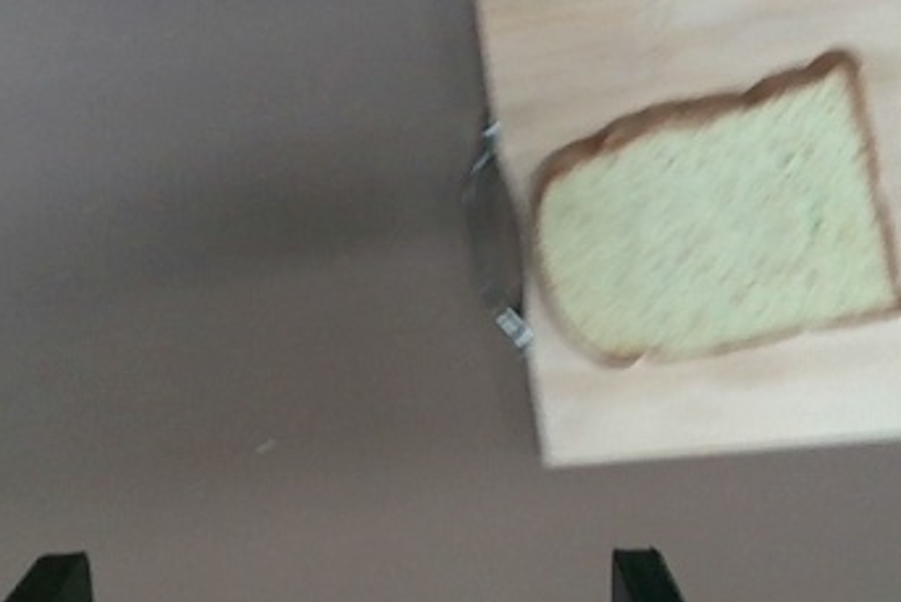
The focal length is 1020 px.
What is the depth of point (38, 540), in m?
0.553
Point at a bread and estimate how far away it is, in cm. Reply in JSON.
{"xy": [715, 222], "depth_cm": 41.7}
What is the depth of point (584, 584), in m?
0.526
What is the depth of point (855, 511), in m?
0.491
